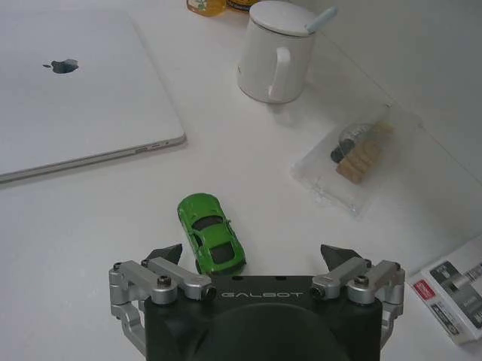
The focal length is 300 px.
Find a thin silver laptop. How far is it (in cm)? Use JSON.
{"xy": [84, 99], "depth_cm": 32.8}
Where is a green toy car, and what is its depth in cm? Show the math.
Position in the image: (218, 251)
Endpoints: (190, 242), (231, 228)
Span in the image = √((231 − 190)² + (242 − 228)²) = 43 px
Actual span ≈ 3.5 cm
Distance from the camera = focal length × actual span ÷ span in the image = 300 × 3.5 ÷ 43 = 24.4 cm
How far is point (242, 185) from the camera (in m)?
0.303
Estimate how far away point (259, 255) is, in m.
0.259
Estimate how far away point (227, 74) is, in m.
0.420
